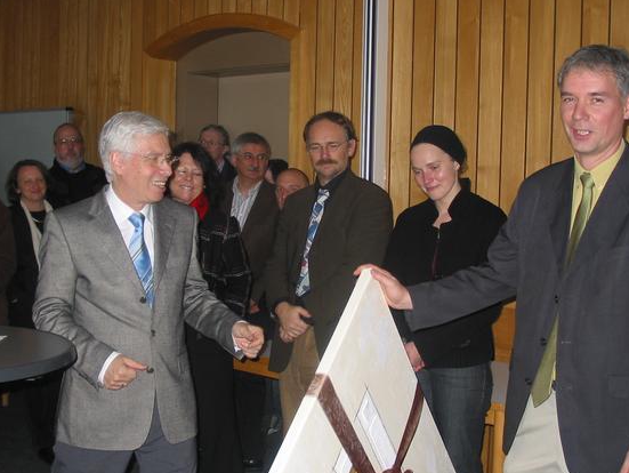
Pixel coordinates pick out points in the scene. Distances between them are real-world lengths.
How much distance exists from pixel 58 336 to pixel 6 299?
7.99ft

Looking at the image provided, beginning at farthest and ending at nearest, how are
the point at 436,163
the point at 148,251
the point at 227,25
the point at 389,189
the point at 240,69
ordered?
the point at 240,69 → the point at 227,25 → the point at 389,189 → the point at 436,163 → the point at 148,251

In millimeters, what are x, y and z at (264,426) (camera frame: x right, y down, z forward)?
(-320, 1209, 5176)

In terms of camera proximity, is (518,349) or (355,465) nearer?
(355,465)

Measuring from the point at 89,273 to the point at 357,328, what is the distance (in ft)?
4.05

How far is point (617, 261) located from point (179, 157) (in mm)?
2112

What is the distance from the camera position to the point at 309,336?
3.36m

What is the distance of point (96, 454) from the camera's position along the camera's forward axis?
96.5 inches

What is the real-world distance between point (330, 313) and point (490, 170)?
160cm

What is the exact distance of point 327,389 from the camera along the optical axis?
1.30 meters

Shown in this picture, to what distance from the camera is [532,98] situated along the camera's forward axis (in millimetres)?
4276

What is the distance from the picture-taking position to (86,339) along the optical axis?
235cm

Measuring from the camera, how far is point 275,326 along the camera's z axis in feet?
11.9

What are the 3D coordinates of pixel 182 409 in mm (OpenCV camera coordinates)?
(-417, 545, 2556)

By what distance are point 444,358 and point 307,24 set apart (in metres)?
3.06

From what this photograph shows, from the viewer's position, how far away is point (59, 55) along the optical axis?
710 cm

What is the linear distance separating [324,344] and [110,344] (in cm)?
108

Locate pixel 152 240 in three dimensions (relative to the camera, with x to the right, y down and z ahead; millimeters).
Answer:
(-512, 13, 2563)

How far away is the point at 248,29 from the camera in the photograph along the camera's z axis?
5886 millimetres

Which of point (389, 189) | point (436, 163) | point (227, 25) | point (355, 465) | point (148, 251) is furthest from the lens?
point (227, 25)

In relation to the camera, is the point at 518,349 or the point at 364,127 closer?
the point at 518,349

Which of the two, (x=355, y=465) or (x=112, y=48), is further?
(x=112, y=48)

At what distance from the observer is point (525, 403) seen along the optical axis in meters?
2.15
